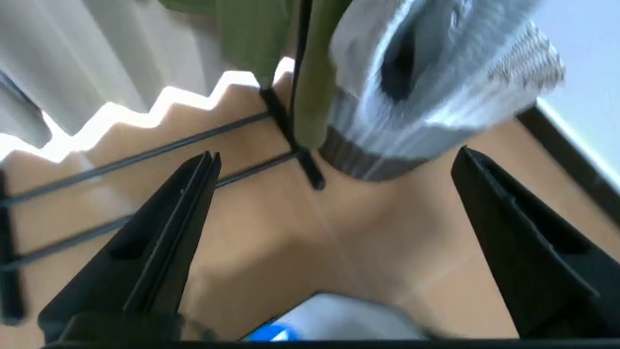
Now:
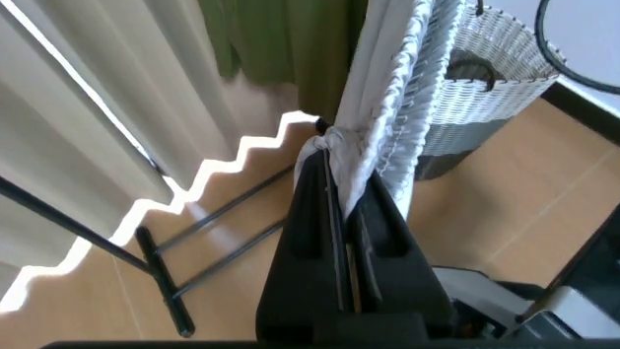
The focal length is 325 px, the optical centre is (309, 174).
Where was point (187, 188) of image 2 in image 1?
[72, 133]
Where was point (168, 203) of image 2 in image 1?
[39, 146]
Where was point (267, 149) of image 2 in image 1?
[195, 108]
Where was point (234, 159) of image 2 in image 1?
[147, 111]
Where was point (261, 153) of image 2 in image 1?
[187, 111]
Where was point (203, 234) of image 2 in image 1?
[80, 192]
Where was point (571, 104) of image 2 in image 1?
[544, 132]
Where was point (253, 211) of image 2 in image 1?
[154, 176]
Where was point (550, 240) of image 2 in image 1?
[490, 278]
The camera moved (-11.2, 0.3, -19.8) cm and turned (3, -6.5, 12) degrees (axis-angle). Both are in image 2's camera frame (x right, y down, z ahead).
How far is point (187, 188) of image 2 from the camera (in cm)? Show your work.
In image 1: (72, 133)
Lens distortion: small
Without the rotation = (72, 133) rotated by (-3, 6.5, -12) degrees = (123, 195)
Disparity in x = 123 - 187 = -64 px
Pixels from centre = 123 - 309 = -186 px
Depth = (focal length * move right - pixels from centre * move ahead) / disparity = (325 * (-11.2) - (-186) * (-19.8)) / (-64) = (-3640 - 3682.8) / (-64) = -7322.8 / (-64) = 114.4 cm
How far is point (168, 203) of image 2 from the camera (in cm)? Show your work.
In image 1: (39, 146)
Lens distortion: small
Without the rotation = (39, 146) rotated by (-3, 6.5, -12) degrees = (97, 213)
Disparity in x = 97 - 168 = -71 px
Pixels from centre = 97 - 309 = -212 px
Depth = (focal length * move right - pixels from centre * move ahead) / disparity = (325 * (-11.2) - (-212) * (-19.8)) / (-71) = (-3640 - 4197.6) / (-71) = -7837.6 / (-71) = 110.4 cm
